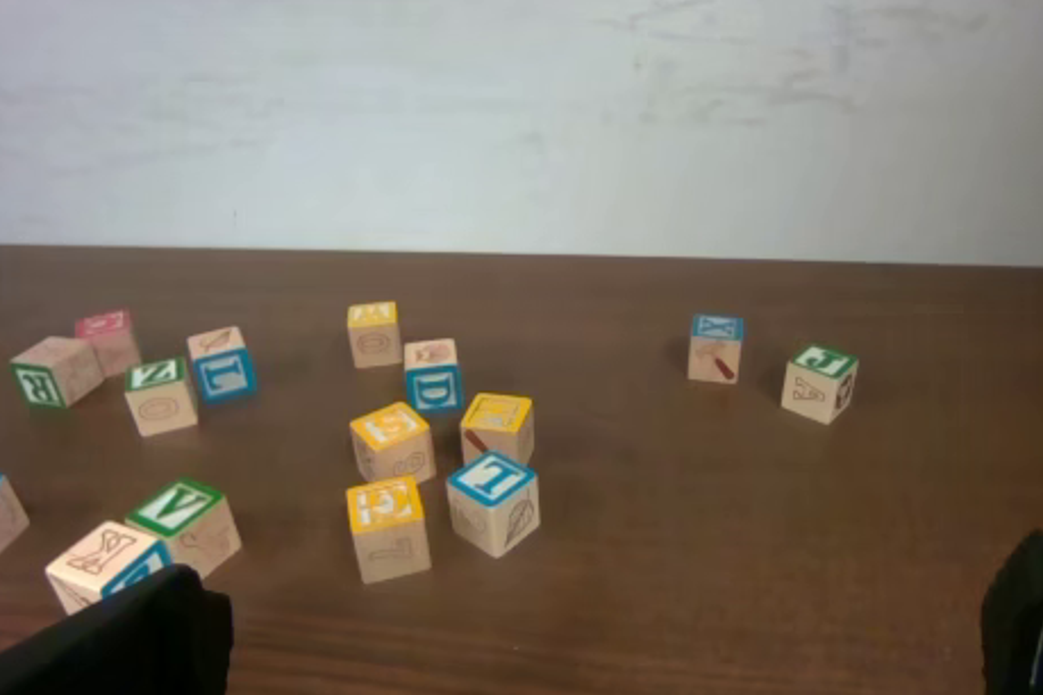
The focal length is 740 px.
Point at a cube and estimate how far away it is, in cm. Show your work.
Pixel: (496, 484)
Opposite edges: (456, 529), (535, 476)
Span in pixels = √((535 − 456)² + (529 − 476)²) = 95 px
Physical span ≈ 4.4 cm
Distance = focal length × physical span ÷ span in pixels = 740 × 4.4 ÷ 95 = 34.3 cm
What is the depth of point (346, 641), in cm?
29.3
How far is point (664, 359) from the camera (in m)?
0.476
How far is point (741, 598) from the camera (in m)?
0.308
